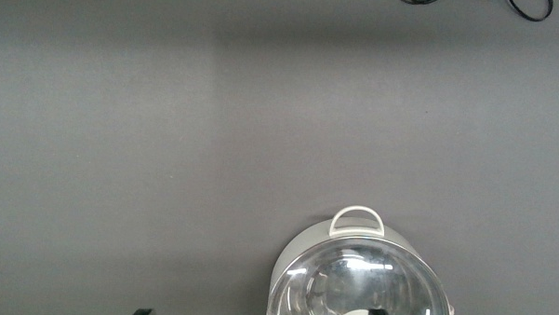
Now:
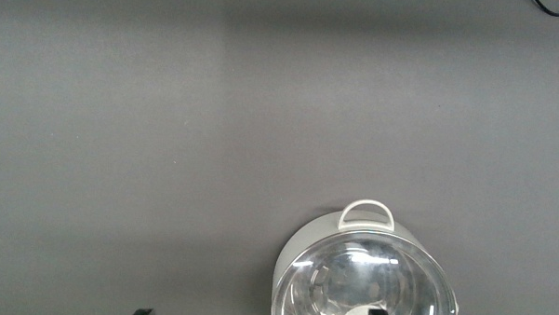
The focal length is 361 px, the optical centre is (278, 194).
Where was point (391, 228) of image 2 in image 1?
[381, 233]
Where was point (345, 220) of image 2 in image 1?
[336, 226]
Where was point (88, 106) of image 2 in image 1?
[87, 126]
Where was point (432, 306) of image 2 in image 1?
[427, 309]
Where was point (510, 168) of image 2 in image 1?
[499, 170]
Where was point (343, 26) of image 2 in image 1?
[329, 39]
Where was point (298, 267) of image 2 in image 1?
[291, 275]
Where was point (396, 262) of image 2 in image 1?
[391, 267]
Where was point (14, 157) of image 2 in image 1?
[18, 176]
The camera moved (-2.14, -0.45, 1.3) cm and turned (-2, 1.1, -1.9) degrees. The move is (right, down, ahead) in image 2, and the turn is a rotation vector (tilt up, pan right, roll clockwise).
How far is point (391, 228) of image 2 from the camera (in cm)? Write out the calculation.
In image 1: (381, 233)
Lens distortion: small
Without the rotation = (381, 233) rotated by (2, -1.1, 1.9) degrees = (372, 223)
Disparity in x = 372 - 391 = -19 px
Pixels from centre = 372 - 278 = 94 px
Depth = (focal length * move right - pixels from centre * move ahead) / disparity = (361 * (-2.14) - 94 * 1.3) / (-19) = (-772.54 - 122.2) / (-19) = -894.74 / (-19) = 47.1 cm
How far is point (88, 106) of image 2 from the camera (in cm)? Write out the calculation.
In image 1: (87, 126)
Lens distortion: small
Without the rotation = (87, 126) rotated by (2, -1.1, 1.9) degrees = (79, 106)
Disparity in x = 79 - 88 = -9 px, too small to triangulate
Estimated depth: about 57.0 cm
